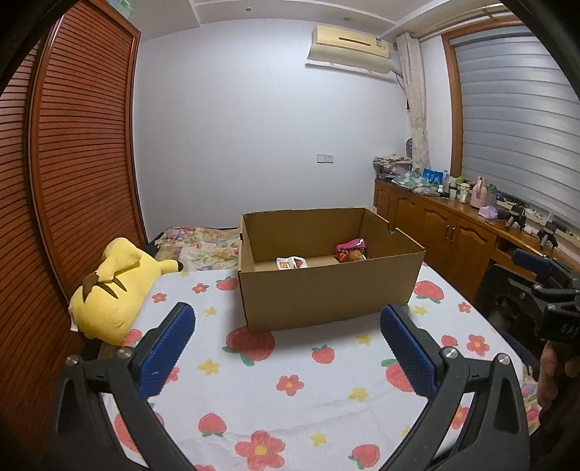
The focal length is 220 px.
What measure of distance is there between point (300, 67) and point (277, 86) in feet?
1.022

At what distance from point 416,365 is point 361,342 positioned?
274mm

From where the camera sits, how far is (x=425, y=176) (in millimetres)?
1764

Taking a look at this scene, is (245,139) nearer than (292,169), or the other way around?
(245,139)

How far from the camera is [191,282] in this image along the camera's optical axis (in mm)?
457

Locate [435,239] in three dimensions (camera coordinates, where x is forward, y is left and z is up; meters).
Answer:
(1.420, -1.119, 0.004)

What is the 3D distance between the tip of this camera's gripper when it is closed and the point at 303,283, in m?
0.172

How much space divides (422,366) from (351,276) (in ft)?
0.820

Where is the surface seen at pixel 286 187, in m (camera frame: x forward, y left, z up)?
(2.154, 0.016, 0.519)

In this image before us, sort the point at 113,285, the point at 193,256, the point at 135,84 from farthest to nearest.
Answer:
the point at 135,84
the point at 193,256
the point at 113,285

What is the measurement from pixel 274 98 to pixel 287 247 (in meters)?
1.823

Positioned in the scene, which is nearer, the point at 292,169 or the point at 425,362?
the point at 425,362

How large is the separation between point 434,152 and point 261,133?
1.693 m

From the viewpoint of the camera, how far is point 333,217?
1.718ft

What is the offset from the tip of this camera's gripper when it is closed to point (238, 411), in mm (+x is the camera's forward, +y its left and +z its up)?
(77, 60, -175)

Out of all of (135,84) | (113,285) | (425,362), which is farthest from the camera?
(135,84)

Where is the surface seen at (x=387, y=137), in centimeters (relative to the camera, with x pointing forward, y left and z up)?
(206.1, -107.7, 111.9)

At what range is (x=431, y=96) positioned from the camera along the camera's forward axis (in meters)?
1.503

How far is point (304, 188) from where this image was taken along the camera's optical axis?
7.175 ft

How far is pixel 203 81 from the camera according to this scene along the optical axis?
5.169 feet

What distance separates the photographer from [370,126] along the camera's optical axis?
1998 mm

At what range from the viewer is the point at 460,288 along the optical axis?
3.859 feet

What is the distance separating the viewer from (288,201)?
2.221 meters

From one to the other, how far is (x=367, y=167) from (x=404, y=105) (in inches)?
36.41

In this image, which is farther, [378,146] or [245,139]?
[378,146]

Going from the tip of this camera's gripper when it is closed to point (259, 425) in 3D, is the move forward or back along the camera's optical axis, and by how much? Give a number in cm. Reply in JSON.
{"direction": "forward", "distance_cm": 6.1}

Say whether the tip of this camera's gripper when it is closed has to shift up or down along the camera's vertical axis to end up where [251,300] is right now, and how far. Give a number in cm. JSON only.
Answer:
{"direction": "down", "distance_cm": 5.0}
